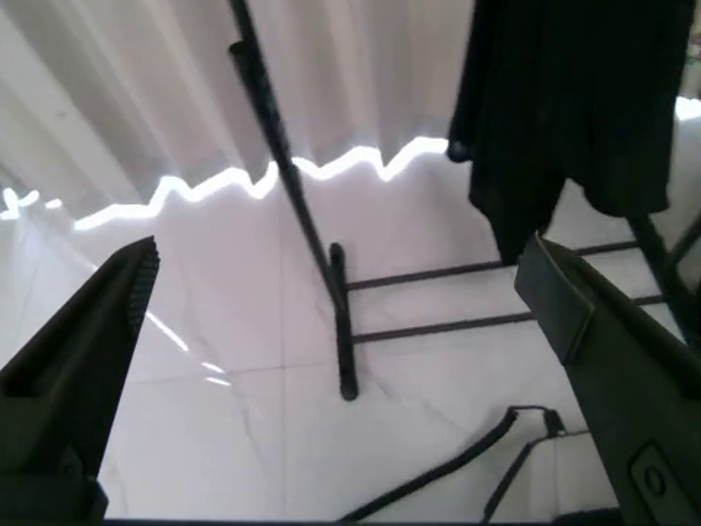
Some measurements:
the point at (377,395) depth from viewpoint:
105.3 centimeters
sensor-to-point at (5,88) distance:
99.8 centimeters
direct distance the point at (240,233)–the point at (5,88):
64.9 centimeters
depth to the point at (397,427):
101.4 centimeters
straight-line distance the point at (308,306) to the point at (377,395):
27.6 centimeters
